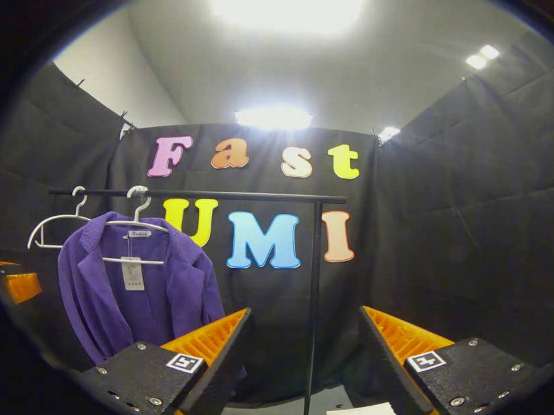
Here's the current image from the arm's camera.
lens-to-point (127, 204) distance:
111.2 cm
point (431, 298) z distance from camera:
61.2 cm
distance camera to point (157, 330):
40.0 cm
